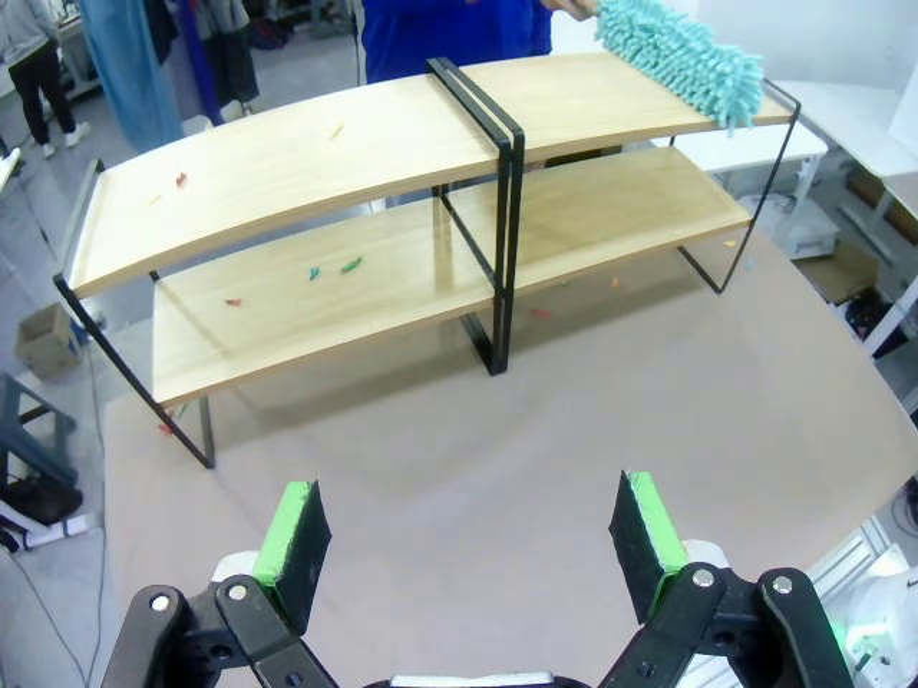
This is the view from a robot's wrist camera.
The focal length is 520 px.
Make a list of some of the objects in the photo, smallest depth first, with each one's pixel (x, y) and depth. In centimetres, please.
white table: [713, 152], 111.5 cm
gray stool: [53, 463], 139.8 cm
white table: [859, 119], 146.7 cm
cardboard box: [48, 340], 163.1 cm
cardboard box: [851, 270], 197.4 cm
cardboard box: [808, 232], 205.6 cm

